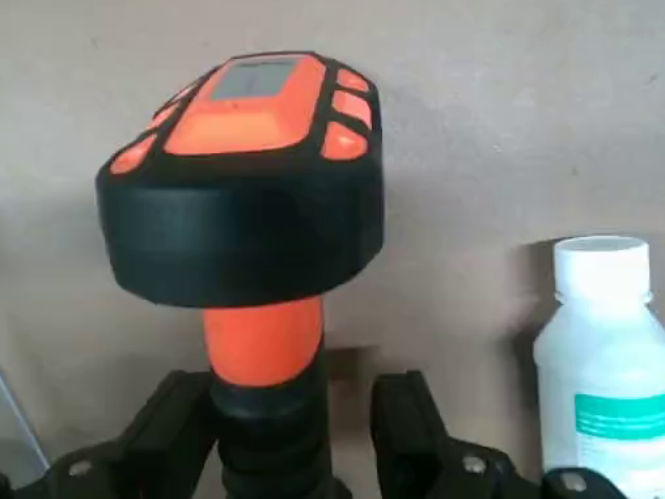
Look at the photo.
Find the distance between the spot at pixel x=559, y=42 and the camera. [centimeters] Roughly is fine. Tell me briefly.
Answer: About 18 cm from the camera.
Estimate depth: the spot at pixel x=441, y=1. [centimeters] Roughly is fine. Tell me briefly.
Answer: Around 18 cm.
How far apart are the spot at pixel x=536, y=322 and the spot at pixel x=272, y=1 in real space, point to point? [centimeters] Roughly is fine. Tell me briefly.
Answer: Roughly 16 cm.
